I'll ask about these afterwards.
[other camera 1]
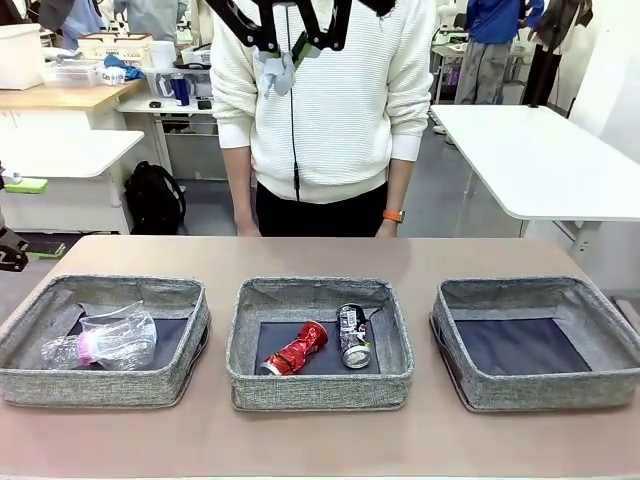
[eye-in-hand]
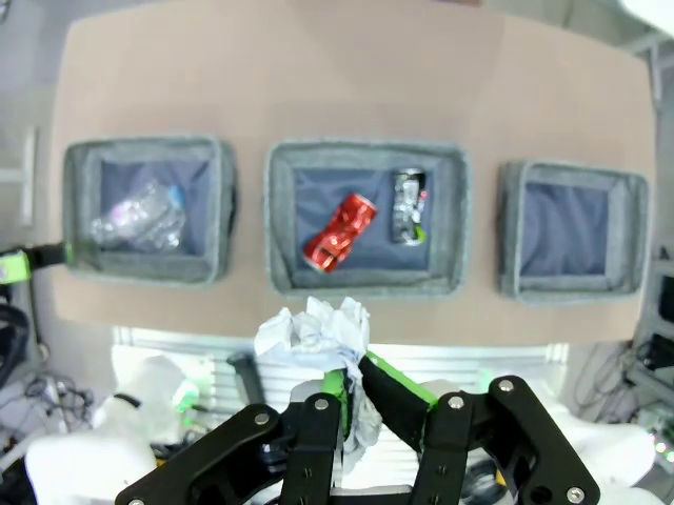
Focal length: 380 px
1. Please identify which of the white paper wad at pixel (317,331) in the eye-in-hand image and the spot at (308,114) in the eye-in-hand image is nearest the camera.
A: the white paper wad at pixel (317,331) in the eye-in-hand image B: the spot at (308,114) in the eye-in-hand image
A
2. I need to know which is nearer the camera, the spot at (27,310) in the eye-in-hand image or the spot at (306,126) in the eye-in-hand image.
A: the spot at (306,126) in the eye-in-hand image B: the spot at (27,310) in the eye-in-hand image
A
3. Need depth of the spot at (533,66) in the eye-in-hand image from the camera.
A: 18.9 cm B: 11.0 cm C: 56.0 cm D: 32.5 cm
C
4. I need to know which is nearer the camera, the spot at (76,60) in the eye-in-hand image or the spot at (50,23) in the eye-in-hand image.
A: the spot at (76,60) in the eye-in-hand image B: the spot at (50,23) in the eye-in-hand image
A
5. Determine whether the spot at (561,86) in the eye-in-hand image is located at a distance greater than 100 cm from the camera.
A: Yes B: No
B
